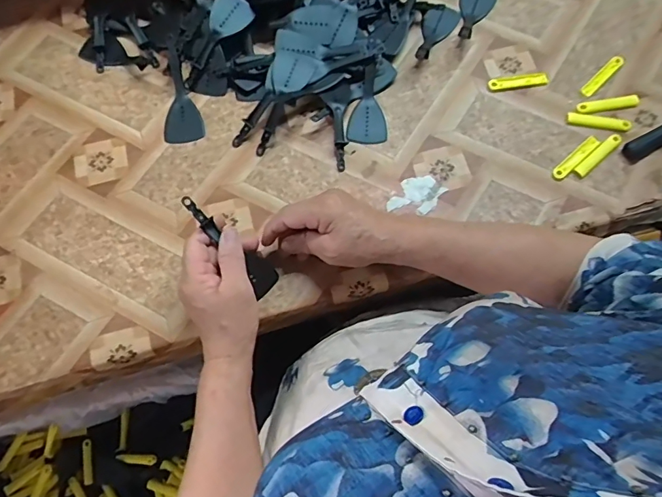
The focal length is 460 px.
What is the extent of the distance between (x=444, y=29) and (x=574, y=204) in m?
0.279

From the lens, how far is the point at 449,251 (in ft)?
1.492

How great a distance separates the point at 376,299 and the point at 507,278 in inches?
6.43

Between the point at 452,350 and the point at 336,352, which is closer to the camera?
the point at 452,350

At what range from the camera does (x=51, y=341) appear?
48.9 cm

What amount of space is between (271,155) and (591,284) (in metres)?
0.365

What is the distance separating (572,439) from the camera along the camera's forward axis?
0.768ft

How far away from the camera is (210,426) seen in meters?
0.404

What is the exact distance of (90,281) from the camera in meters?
0.508

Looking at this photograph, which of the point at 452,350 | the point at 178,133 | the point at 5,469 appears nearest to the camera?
the point at 452,350

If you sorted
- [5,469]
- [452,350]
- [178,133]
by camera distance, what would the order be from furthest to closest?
[5,469], [178,133], [452,350]

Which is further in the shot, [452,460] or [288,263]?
[288,263]

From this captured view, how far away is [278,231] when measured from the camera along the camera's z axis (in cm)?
47.2

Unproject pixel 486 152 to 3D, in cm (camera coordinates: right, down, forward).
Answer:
(18.3, -11.4, 54.1)

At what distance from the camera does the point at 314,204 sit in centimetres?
45.0

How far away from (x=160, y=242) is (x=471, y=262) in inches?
13.37

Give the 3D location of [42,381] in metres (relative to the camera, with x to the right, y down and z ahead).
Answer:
(-0.303, 0.139, 0.481)

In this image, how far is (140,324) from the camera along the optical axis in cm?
49.3

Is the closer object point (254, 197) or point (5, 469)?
point (254, 197)

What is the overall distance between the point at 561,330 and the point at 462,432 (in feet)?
0.316

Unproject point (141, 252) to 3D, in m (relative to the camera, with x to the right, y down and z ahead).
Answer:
(-0.214, 0.005, 0.518)

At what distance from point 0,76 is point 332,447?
630 millimetres

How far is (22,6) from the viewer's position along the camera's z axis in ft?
2.073
